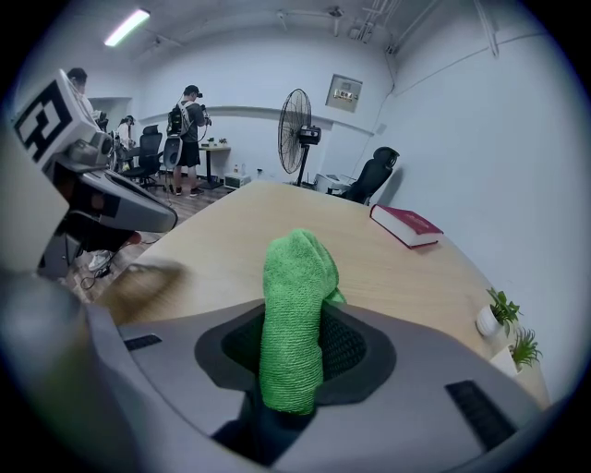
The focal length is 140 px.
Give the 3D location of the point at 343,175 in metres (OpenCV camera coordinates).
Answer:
(0.738, -0.923, 2.143)

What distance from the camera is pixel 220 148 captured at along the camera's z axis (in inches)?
79.13

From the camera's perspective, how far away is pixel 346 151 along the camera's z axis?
76.65 inches

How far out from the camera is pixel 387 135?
145.9 centimetres

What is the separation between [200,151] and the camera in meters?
2.265

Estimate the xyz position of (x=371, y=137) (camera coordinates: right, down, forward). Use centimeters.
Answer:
(111.8, -144.3, 174.4)

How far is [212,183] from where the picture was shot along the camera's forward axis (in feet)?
8.022

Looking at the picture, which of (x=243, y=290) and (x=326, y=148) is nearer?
(x=243, y=290)

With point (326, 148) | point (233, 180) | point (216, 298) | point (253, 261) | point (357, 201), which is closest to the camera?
point (216, 298)

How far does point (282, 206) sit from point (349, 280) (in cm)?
24.7

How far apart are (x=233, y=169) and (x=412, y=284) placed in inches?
117.52

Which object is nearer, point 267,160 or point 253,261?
point 253,261

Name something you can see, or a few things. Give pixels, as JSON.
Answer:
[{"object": "green cloth", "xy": [295, 267]}]

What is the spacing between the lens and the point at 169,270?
0.439ft

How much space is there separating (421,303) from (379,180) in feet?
4.534

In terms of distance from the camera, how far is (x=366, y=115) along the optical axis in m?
1.605

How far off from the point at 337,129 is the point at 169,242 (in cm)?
243.9

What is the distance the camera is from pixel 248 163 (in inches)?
93.14
